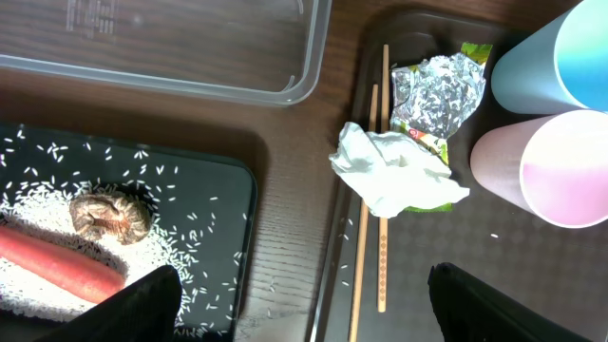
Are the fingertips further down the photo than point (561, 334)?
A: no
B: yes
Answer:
A
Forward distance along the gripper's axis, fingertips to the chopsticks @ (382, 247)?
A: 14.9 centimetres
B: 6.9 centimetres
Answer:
A
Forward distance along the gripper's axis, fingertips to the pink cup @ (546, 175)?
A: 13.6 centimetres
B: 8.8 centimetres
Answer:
A
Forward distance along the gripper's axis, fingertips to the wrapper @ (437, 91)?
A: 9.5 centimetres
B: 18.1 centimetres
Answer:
B
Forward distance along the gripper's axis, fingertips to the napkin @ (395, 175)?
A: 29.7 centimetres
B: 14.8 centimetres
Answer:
B
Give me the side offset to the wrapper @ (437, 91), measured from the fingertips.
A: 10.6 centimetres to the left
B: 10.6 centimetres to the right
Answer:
B
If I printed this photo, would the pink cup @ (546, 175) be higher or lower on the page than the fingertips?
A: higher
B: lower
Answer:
A
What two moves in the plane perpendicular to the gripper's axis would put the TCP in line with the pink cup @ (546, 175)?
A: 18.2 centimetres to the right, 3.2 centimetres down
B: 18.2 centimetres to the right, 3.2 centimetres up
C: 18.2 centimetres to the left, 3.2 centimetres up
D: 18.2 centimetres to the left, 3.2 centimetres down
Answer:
A
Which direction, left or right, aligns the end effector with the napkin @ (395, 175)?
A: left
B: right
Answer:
B
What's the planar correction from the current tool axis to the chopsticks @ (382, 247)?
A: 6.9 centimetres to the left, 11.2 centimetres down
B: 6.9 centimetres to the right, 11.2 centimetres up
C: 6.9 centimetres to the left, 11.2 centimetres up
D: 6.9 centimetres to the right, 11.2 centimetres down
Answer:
D
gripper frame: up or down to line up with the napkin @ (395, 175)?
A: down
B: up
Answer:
A
